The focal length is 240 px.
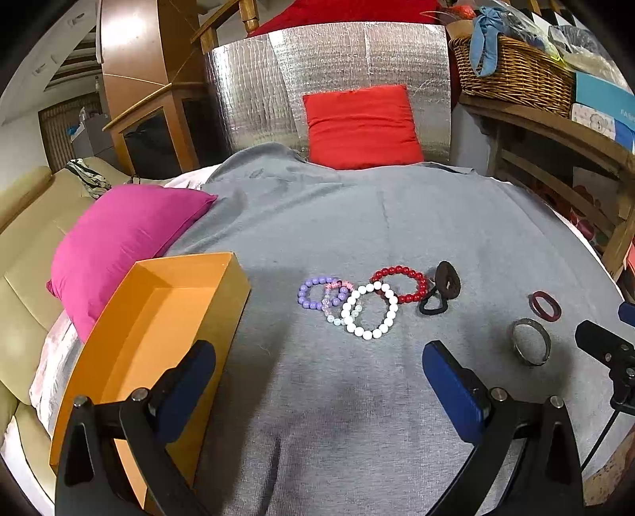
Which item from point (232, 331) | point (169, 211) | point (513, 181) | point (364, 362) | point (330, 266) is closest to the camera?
point (364, 362)

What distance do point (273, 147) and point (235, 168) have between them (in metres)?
0.132

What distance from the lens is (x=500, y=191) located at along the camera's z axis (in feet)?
1.459

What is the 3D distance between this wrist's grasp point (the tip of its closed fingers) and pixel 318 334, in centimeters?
12.8

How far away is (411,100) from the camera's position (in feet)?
2.451

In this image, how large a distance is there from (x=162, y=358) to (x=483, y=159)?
1327mm

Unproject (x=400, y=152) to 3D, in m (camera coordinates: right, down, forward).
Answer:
(0.281, -0.403, 0.716)

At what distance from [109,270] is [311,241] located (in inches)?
13.78

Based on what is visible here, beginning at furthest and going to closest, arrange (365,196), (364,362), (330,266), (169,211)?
(365,196) → (169,211) → (330,266) → (364,362)

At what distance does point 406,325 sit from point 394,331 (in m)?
0.015

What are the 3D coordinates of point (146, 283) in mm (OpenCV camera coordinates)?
(-282, 19, 331)

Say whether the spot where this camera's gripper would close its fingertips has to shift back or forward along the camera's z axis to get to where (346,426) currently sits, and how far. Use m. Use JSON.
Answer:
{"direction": "forward", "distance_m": 0.044}

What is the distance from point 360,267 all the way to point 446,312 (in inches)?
5.04

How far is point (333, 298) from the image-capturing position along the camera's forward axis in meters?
0.290

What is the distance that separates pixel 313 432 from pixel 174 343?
7.94 inches

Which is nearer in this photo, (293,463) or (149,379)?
(293,463)

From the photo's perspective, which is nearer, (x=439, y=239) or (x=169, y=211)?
(x=439, y=239)

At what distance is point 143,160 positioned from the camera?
2.585 ft

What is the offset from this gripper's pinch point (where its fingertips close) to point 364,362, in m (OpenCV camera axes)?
(0.046, 0.052, 0.088)

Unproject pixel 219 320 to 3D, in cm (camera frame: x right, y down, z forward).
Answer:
(-10.2, 5.0, 23.5)

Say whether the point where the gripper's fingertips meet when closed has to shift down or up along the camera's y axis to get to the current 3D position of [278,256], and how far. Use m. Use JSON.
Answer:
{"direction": "up", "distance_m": 0.059}

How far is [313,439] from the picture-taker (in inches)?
6.70

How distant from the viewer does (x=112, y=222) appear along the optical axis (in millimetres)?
346

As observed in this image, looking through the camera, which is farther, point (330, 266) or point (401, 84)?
point (401, 84)

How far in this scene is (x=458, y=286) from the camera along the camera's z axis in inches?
10.03

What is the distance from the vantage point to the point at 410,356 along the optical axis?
8.30 inches

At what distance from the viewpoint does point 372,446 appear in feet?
0.515
